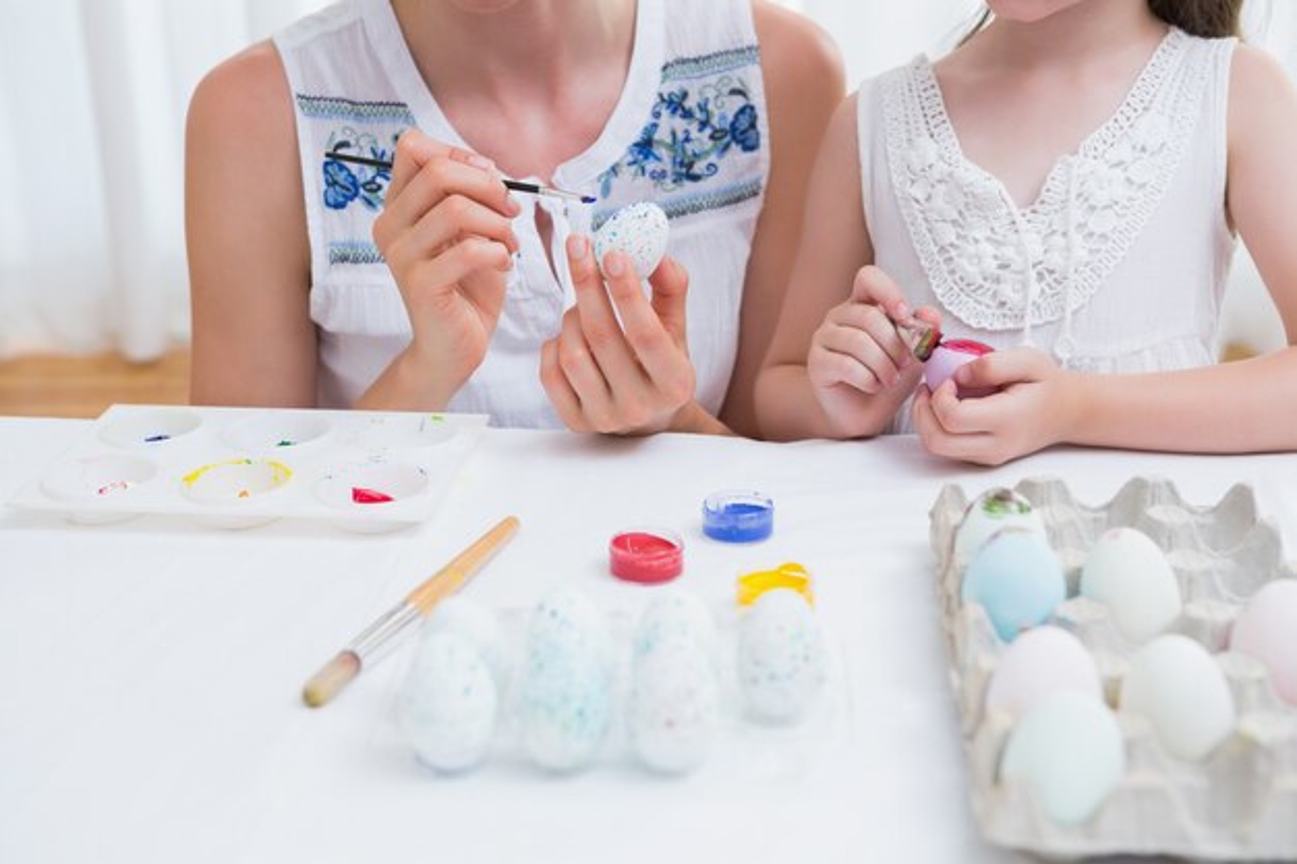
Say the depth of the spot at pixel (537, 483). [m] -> I'd say 1.18 m.
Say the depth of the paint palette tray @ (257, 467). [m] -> I'd say 1.16 m.
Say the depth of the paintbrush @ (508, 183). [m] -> I'd say 1.28 m.
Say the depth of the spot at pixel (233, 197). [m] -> I'd say 1.43 m.
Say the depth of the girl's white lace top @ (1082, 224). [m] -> I'd say 1.37 m.
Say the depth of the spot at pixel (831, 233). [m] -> I'd say 1.45 m.
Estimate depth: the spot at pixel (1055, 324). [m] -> Somewhere near 1.38 m.
